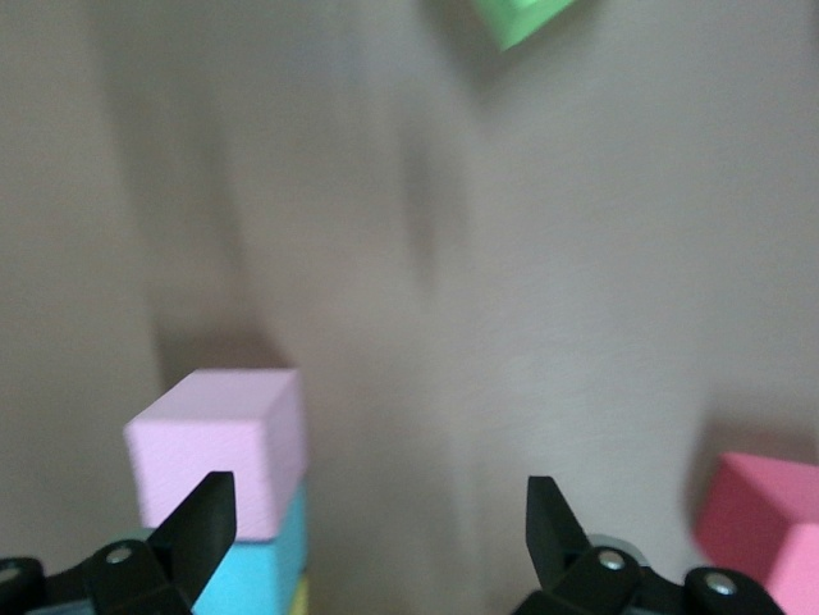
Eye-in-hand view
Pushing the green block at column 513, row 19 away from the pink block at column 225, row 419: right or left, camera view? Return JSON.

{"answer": "right"}

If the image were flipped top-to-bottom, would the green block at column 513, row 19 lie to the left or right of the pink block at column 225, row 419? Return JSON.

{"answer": "right"}

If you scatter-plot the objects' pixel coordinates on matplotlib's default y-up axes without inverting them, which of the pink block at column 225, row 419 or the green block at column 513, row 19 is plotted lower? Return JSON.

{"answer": "the green block"}

